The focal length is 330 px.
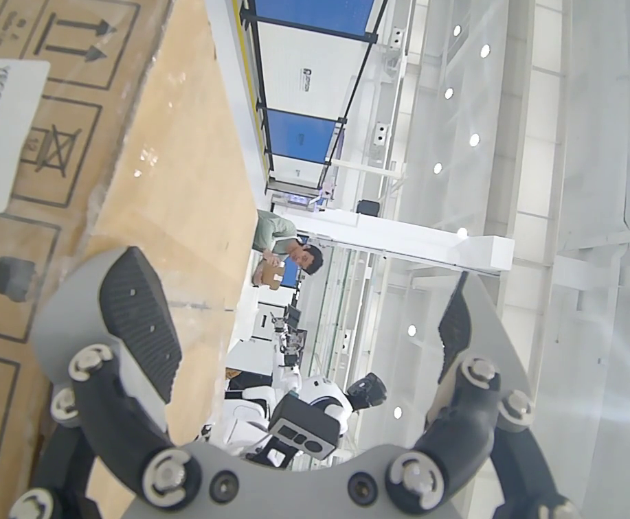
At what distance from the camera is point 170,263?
0.468 feet

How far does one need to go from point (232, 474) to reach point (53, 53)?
0.127 metres

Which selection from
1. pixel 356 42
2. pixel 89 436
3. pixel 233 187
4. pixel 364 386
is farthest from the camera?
pixel 356 42

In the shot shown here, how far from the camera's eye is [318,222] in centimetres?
618.0

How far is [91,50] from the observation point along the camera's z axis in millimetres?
93

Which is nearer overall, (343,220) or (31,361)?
(31,361)

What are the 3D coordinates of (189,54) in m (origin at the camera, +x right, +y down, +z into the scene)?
(-0.047, -0.077, 0.117)

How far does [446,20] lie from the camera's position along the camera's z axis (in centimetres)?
648.8

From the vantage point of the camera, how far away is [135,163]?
98mm

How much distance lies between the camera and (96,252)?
89mm

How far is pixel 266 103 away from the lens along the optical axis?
3.823 meters

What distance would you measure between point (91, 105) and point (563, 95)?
6478mm

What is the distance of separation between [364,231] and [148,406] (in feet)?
19.473

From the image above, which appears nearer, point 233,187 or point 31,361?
point 31,361

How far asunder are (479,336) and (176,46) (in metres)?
0.135

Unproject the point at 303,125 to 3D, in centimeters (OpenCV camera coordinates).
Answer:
(-14.4, -170.2, 412.6)

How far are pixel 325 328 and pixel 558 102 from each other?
548.6 cm

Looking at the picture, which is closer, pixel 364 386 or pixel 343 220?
pixel 364 386

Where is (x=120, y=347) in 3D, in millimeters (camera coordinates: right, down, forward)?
(-48, 22, 77)

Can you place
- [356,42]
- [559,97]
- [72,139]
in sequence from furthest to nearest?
[559,97] → [356,42] → [72,139]

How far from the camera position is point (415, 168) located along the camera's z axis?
21.948 feet

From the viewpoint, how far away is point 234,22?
8.280 feet

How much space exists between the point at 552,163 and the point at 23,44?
6.125m
